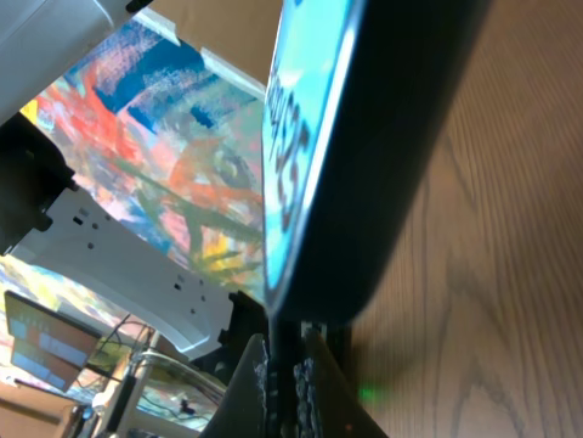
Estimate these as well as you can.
what depth is point (572, 296) at
Answer in a sentence. Answer: In this image, the depth of point (572, 296) is roughly 284 mm.
what depth is point (335, 331) at
Answer in a sentence. Answer: Point (335, 331) has a depth from the camera of 485 mm.
Estimate the camera's range to point (447, 299). Answer in a sentence. Answer: From where the picture was taken, point (447, 299) is about 380 mm away.
Pick the farther one: point (72, 73) or point (256, 198). Answer in a sentence. Answer: For point (72, 73) versus point (256, 198), the deeper object is point (256, 198).
